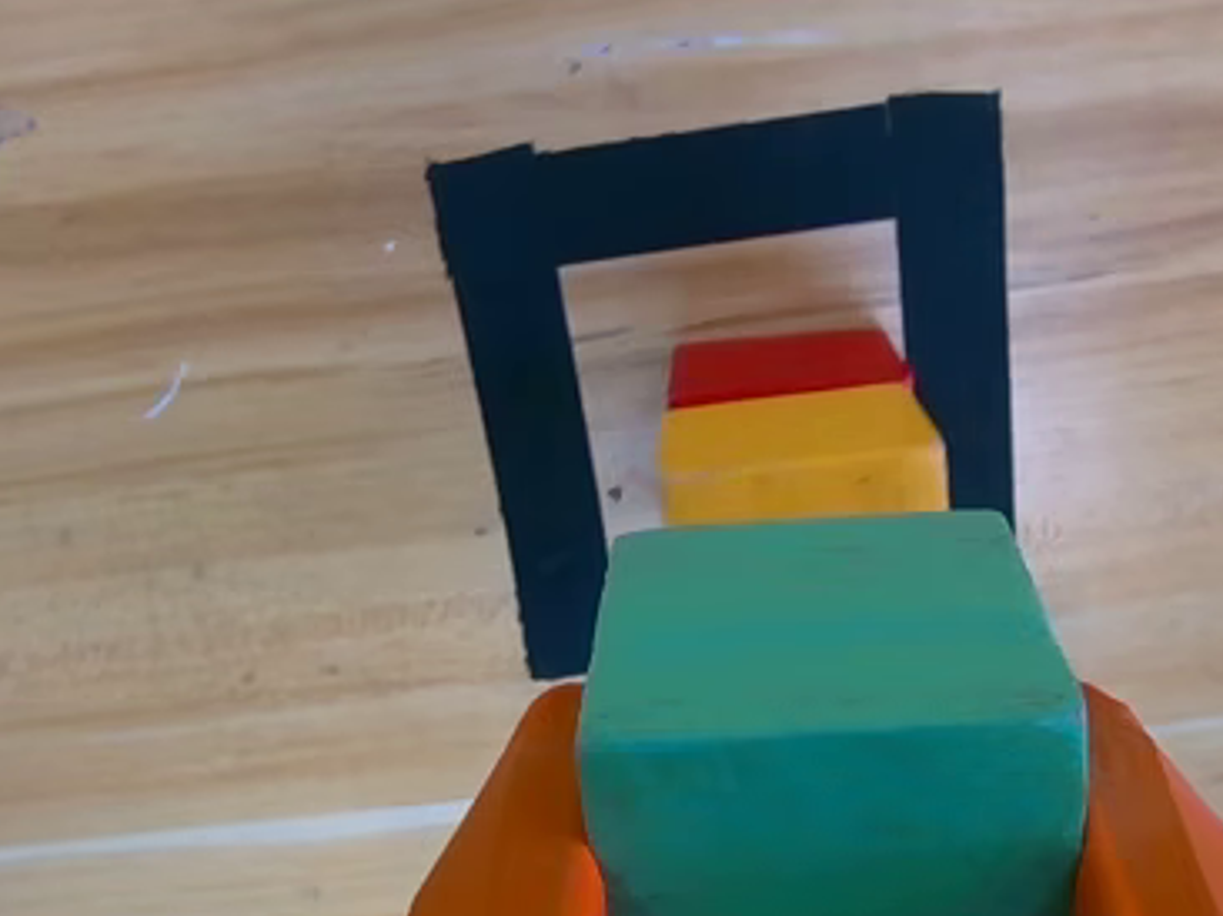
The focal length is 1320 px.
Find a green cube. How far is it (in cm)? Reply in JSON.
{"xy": [827, 757], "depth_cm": 11.2}
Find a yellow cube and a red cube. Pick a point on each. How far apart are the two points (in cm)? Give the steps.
Yellow cube: at (806, 459), depth ≈ 17.8 cm
Red cube: at (783, 366), depth ≈ 22.6 cm
Gap across the image ≈ 2.3 cm
Depth gap = 22.6 - 17.8 = 4.8 cm
Straight-line distance = √(gap across the image² + depth gap²) = √(2.3² + 4.8²) = 5.3 cm
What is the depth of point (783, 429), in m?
0.192
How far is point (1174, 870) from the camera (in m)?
0.112
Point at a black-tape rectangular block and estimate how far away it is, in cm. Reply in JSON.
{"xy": [716, 195], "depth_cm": 23.7}
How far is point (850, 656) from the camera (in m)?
0.119
